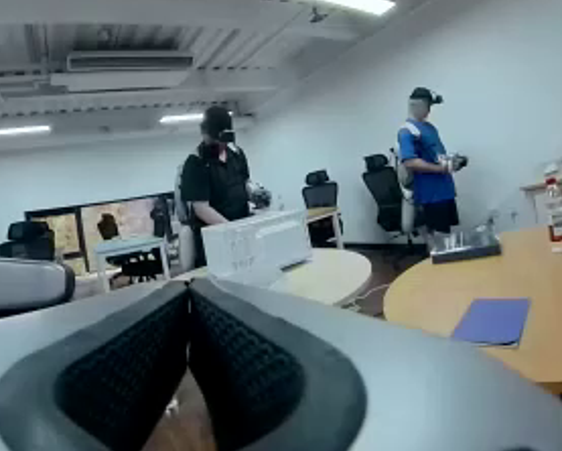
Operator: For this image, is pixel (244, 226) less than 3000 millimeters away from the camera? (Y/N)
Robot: Y.
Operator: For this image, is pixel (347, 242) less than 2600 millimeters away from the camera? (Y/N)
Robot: N.
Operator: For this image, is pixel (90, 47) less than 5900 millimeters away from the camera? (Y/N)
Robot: Y.
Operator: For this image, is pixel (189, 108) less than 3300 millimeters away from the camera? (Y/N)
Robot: N.
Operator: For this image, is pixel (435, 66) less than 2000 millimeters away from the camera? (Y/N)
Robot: N.
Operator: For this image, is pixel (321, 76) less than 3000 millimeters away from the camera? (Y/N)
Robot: N.
